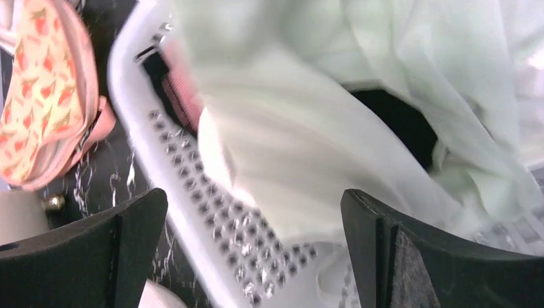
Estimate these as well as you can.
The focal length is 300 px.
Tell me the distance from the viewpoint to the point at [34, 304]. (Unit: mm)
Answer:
62 millimetres
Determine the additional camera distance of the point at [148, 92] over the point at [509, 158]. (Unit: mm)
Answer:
94 millimetres
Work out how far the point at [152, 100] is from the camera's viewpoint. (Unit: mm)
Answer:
230 millimetres
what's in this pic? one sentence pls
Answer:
An open two-finger gripper is over a white perforated plastic basket with pale greenish-white fabric in it.
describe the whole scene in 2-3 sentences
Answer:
A white plastic basket with rows of holes fills most of the view, with pale mint-white cloth draped in it and some darker and pink items partly visible. Two dark gripper fingers come in from the bottom corners. To the left, on a dark surface, there's a peach item with an orange pattern and a beige object below it, and the image is blurry overall.
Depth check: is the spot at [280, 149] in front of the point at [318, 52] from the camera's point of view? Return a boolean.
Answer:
false
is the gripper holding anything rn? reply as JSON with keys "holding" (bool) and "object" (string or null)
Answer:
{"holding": false, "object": null}
